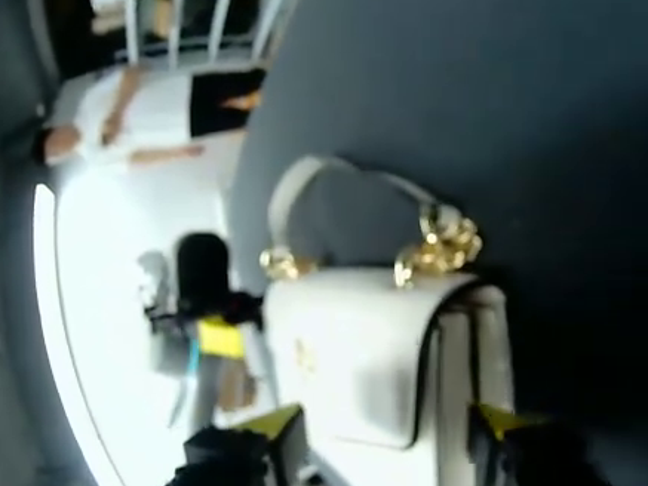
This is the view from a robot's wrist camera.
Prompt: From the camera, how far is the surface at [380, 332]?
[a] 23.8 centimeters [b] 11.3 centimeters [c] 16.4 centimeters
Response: b

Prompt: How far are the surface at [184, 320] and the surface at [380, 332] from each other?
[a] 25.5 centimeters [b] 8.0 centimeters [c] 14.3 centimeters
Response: a

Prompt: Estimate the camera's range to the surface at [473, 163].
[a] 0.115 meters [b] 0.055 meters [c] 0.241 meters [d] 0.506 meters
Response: a

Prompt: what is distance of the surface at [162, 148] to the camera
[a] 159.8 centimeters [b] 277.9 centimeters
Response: a

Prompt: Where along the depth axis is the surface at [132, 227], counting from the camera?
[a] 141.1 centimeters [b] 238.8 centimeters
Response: b

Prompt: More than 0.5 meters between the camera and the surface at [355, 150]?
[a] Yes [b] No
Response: b

